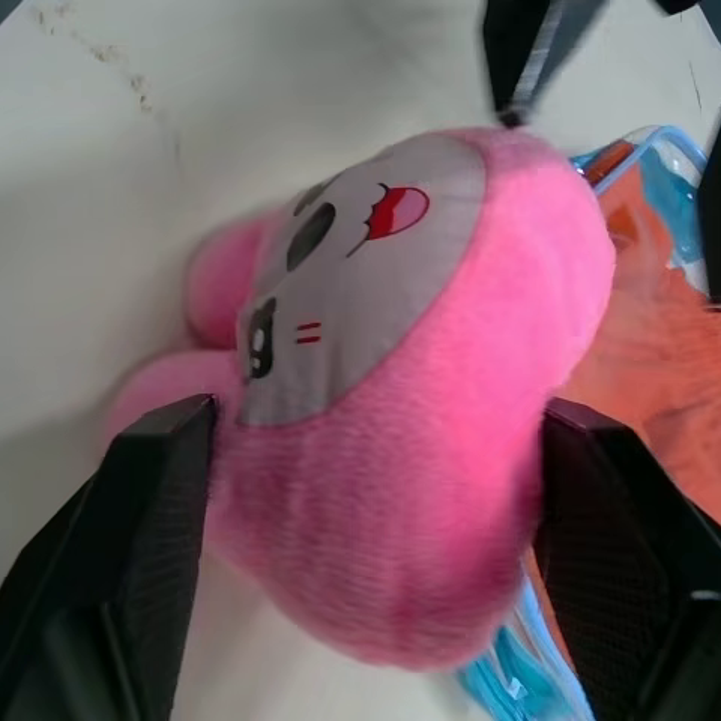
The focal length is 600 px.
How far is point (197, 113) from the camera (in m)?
0.178
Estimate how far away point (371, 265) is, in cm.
8.6
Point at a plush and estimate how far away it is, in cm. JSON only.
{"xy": [389, 496], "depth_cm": 7.6}
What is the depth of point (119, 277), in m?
0.146
